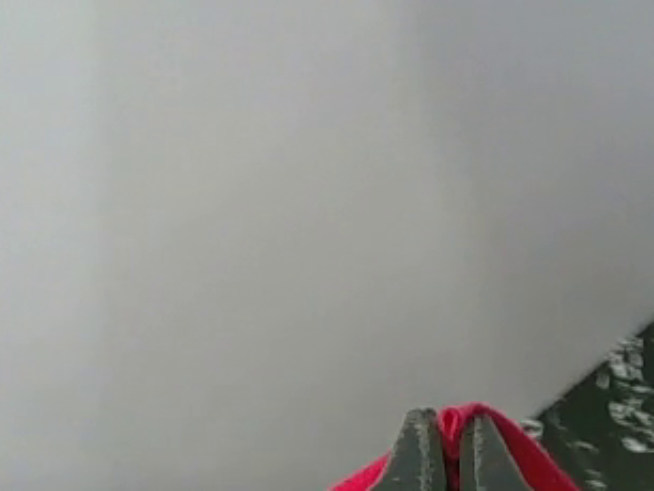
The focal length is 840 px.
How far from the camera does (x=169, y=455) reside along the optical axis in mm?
926

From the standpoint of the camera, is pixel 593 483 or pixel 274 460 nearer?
pixel 593 483

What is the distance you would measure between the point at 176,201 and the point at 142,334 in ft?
0.479

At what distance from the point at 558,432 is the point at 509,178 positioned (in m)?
0.302

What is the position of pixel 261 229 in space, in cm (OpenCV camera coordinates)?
(-5.9, -1.3, 81.7)

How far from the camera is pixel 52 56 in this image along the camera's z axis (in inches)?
28.83

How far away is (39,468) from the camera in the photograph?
915 millimetres

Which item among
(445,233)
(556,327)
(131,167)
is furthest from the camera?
(556,327)

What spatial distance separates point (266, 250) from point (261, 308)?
0.212 ft

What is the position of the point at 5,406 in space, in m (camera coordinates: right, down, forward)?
(-0.316, 0.162, 0.877)

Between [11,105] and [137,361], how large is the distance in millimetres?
269

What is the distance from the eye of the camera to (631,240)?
2.824 feet

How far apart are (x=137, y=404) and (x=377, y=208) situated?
0.323 meters

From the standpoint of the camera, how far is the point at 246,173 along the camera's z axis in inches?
31.16

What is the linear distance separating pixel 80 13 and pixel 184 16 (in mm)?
80

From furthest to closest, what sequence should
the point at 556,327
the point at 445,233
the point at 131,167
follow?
the point at 556,327, the point at 445,233, the point at 131,167

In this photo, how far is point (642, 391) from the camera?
0.849 metres

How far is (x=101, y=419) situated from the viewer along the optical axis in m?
0.895

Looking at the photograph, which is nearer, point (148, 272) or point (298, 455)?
point (148, 272)

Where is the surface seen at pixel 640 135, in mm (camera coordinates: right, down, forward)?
(310, -111, 808)

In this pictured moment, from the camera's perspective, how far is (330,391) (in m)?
0.910

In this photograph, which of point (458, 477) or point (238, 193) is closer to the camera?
point (458, 477)

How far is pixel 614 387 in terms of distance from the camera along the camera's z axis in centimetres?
88.4
